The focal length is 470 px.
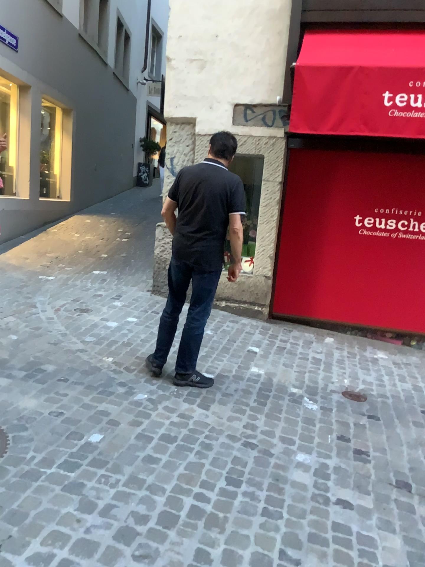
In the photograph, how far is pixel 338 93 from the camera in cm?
394

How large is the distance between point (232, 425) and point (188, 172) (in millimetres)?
1571

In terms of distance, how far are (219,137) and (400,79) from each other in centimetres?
188

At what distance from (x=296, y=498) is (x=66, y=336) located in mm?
2338

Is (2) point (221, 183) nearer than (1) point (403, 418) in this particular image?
Yes

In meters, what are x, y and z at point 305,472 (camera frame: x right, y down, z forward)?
(0.48, 0.99, 2.39)

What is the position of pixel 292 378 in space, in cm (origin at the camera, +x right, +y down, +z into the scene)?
(62, 78, 362)

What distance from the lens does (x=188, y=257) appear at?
3.09 meters

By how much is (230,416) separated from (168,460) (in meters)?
0.67

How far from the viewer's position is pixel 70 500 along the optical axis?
1881mm

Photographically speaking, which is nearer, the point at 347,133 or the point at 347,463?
the point at 347,463

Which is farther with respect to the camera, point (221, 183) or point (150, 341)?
point (150, 341)

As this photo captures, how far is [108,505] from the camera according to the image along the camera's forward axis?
6.21 ft

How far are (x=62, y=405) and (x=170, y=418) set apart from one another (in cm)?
62

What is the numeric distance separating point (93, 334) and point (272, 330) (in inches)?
71.9

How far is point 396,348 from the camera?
482 centimetres

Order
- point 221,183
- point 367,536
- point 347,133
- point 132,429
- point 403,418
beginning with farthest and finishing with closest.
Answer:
point 347,133, point 403,418, point 221,183, point 132,429, point 367,536

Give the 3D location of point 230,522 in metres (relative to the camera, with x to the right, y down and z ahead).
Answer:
(0.08, 0.99, 1.90)

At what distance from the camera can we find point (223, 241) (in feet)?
9.93

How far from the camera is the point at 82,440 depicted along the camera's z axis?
92.1 inches

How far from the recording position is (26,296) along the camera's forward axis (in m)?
4.73

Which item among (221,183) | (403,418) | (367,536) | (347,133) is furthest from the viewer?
(347,133)

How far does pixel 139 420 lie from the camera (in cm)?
264
